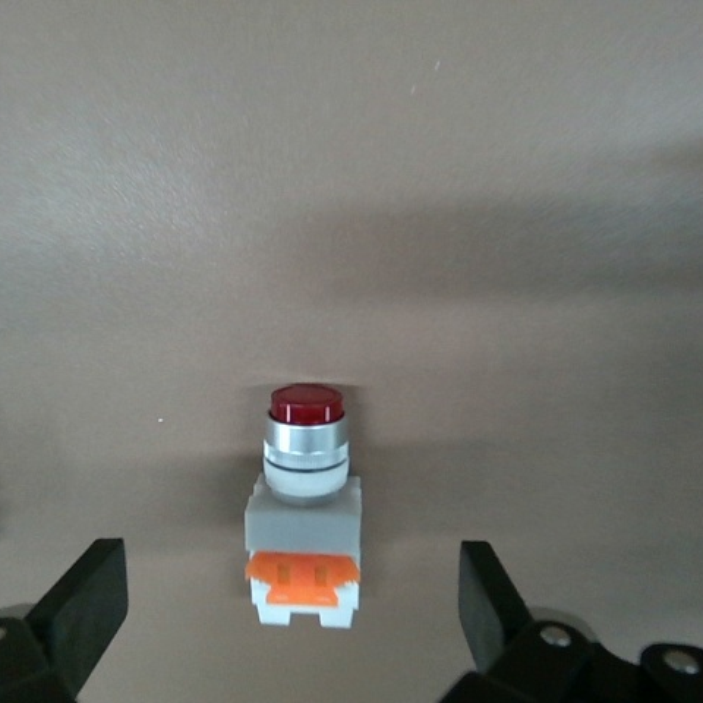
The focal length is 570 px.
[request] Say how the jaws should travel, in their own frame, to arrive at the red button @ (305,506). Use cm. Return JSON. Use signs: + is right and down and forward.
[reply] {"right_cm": 0.3, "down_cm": -1.3, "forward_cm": 2.0}
